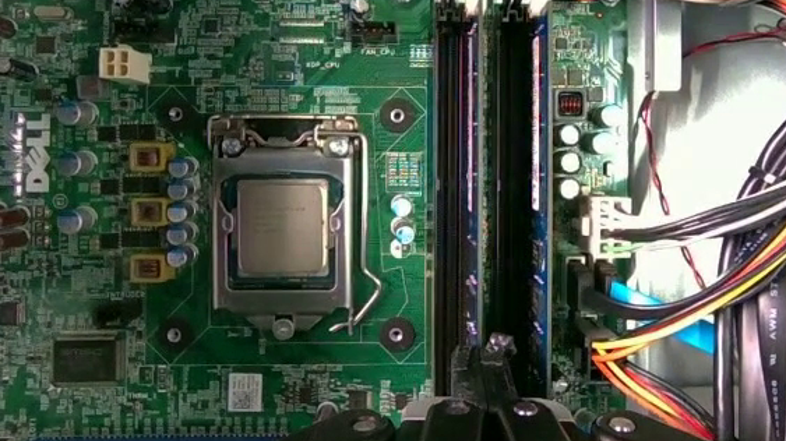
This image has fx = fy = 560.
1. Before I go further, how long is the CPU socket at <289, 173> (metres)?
Approximately 0.072 metres.
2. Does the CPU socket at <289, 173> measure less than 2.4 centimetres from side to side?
Nope.
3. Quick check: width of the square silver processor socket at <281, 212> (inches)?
Approximately 1.2 inches.
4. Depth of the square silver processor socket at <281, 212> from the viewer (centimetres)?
Approximately 18.2 centimetres.
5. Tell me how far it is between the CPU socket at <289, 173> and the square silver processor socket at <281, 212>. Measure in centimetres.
Approximately 1.3 centimetres.
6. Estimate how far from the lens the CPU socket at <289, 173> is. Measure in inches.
Approximately 7.2 inches.
